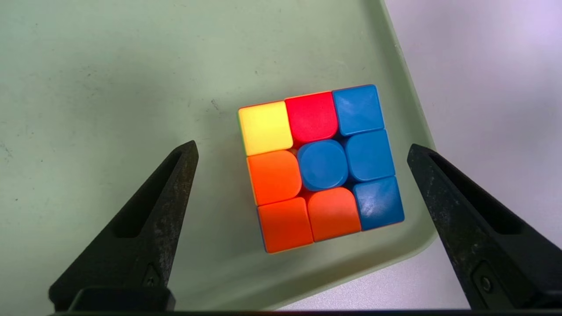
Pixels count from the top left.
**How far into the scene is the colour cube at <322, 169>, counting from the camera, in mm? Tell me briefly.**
The depth of the colour cube at <322, 169> is 107 mm.

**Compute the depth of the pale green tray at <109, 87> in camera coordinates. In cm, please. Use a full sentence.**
The pale green tray at <109, 87> has a depth from the camera of 15.5 cm.

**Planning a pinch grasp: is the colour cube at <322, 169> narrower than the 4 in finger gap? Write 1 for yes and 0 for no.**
1

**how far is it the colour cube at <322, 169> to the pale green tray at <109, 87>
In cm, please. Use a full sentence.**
Measured in 3D, the distance from the colour cube at <322, 169> to the pale green tray at <109, 87> is 12.8 cm.

